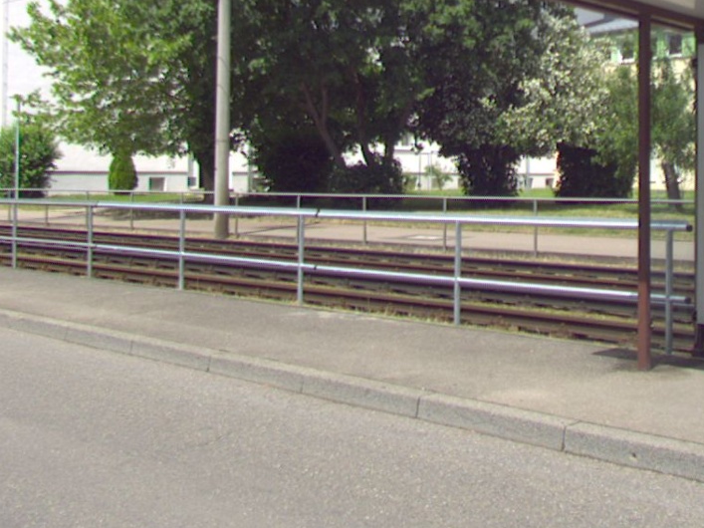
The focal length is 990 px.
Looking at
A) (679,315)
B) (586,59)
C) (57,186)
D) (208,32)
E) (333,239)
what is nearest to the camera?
(679,315)

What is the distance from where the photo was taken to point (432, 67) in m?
26.4

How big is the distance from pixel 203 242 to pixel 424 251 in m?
6.30

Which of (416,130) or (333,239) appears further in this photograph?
(416,130)

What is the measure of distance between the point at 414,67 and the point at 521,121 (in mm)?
3375

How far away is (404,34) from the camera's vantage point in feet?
89.5

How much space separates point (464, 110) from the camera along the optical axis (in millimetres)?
27296

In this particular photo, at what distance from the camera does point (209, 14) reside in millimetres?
25319

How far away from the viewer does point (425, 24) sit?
25.5m

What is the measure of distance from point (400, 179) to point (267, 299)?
55.0 feet

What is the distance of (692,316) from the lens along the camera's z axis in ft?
32.4

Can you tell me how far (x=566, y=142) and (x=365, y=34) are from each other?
618 centimetres

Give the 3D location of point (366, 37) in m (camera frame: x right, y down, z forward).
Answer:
(0.40, -5.79, 25.76)

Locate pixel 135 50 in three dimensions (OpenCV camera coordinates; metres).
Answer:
(-5.67, -5.52, 26.52)

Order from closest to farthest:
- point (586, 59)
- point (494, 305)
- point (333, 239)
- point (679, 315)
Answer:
point (679, 315)
point (494, 305)
point (333, 239)
point (586, 59)

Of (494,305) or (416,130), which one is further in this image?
(416,130)

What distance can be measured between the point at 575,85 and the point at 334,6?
771 cm

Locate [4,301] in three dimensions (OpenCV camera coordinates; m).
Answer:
(-3.41, 0.33, 10.36)

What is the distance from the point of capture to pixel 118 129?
2948cm

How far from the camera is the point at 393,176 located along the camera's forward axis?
28.2 m

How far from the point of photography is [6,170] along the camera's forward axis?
38626mm

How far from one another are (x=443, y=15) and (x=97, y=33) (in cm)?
926
